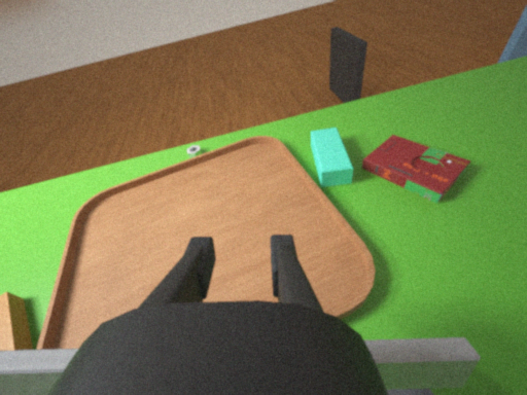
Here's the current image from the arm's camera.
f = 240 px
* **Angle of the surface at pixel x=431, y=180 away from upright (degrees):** 90 degrees
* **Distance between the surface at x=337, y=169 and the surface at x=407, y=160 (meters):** 0.079 metres
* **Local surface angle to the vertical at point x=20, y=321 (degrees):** 0 degrees
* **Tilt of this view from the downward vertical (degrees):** 44 degrees
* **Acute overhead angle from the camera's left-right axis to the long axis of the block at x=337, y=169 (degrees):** 89 degrees
